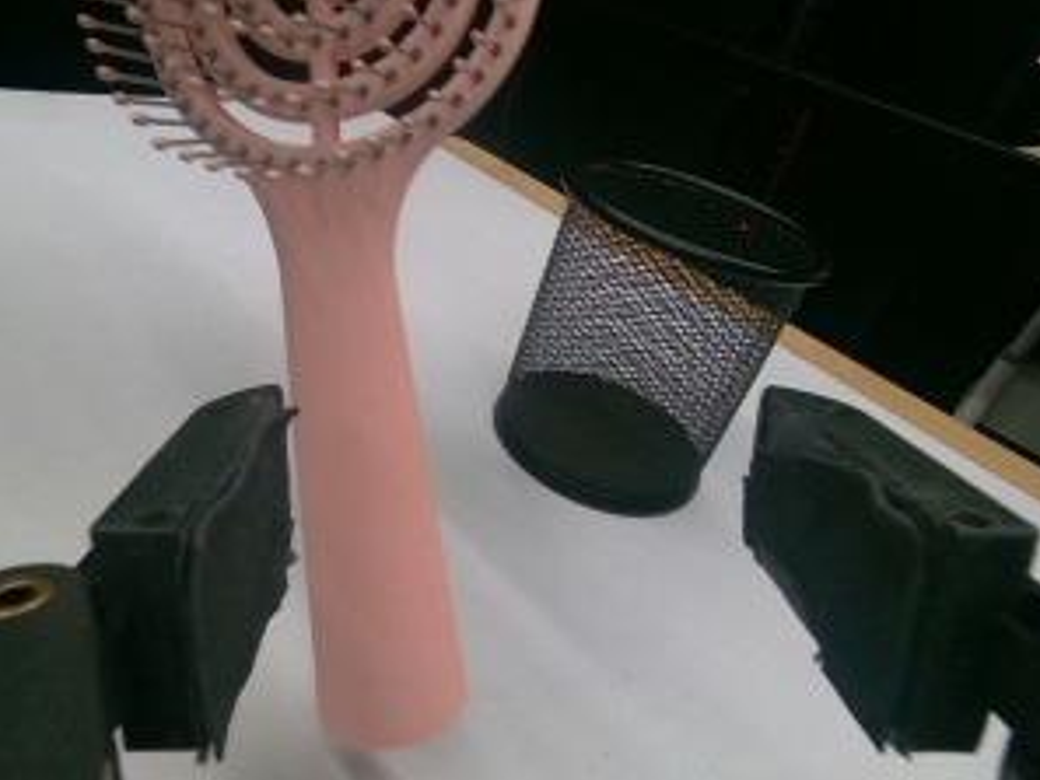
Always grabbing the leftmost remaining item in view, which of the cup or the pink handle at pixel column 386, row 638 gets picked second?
the cup
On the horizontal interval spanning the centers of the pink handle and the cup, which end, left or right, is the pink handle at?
left
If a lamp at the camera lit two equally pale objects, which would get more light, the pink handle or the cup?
the pink handle
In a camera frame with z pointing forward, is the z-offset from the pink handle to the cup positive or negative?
positive
